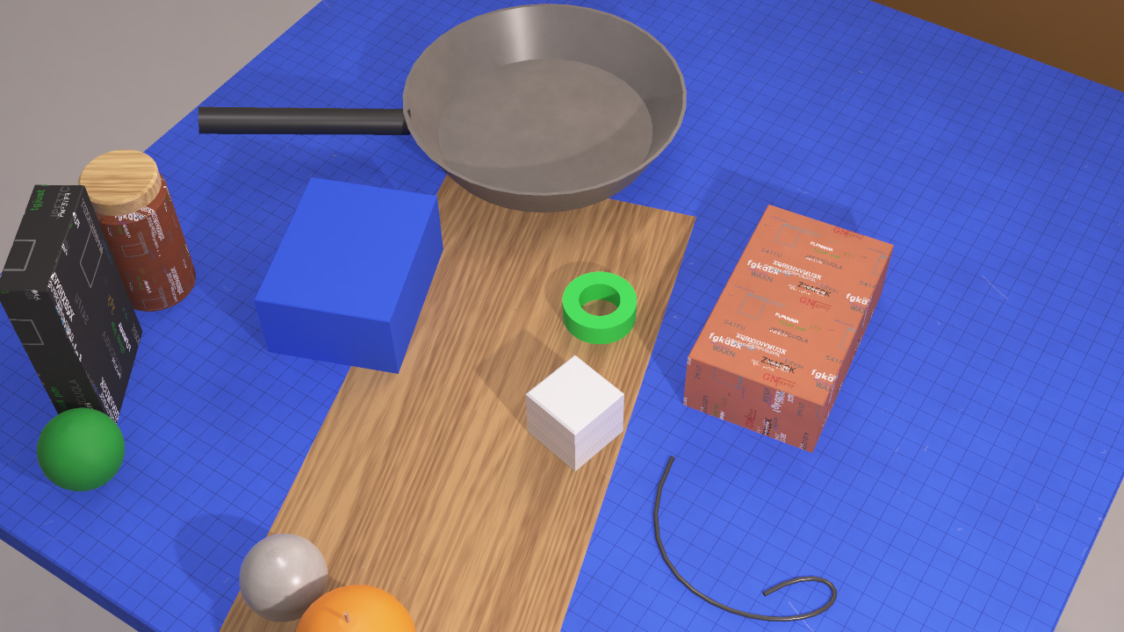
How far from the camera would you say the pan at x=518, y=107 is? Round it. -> Approx. 1.22 m.
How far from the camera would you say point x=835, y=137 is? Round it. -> Approx. 1.19 m.
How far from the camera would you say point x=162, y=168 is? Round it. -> Approx. 1.18 m.
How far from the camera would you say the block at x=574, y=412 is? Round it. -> Approx. 0.95 m.
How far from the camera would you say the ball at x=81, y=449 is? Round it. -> Approx. 0.94 m.
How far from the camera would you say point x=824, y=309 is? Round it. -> Approx. 1.00 m.
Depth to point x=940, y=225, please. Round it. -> Approx. 1.13 m.
